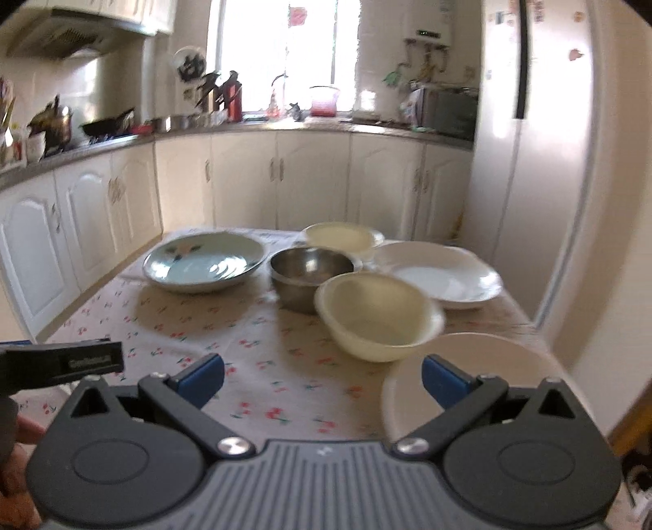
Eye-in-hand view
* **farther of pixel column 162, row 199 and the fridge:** Pixel column 162, row 199
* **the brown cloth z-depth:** Brown cloth not found
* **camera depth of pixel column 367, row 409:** 185 mm
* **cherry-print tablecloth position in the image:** column 252, row 338
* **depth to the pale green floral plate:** 372 mm
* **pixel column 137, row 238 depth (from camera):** 1379 mm
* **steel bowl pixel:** column 309, row 273
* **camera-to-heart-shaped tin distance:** Not in frame
